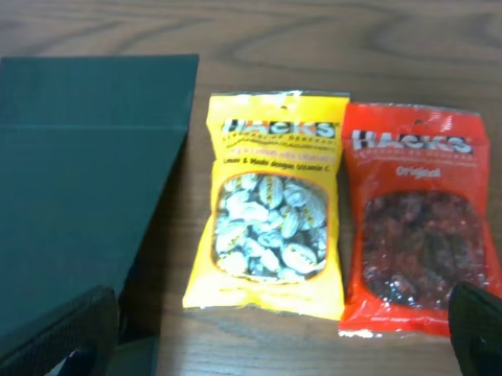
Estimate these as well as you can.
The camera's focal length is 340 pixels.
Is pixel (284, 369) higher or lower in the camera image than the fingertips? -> Pixel (284, 369) is lower in the camera image.
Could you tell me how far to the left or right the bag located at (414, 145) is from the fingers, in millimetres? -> Estimate: 100 millimetres right.
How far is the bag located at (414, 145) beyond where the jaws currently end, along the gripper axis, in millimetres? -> 171 millimetres forward.
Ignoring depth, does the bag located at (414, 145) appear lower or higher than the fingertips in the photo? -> The bag located at (414, 145) is higher in the photo.
